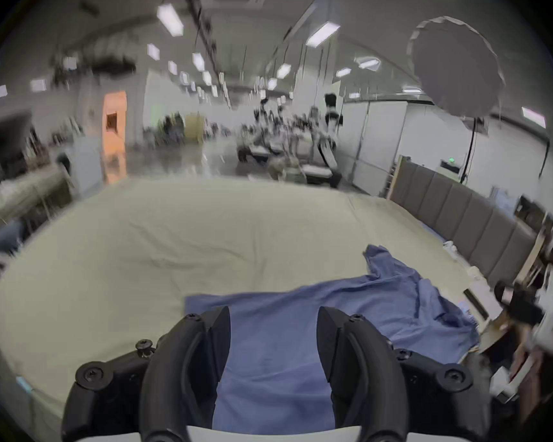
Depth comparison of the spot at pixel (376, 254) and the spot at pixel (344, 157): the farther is the spot at pixel (344, 157).
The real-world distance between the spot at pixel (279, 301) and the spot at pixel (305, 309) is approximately 5.2 cm.
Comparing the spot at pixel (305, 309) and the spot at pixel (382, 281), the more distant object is the spot at pixel (382, 281).
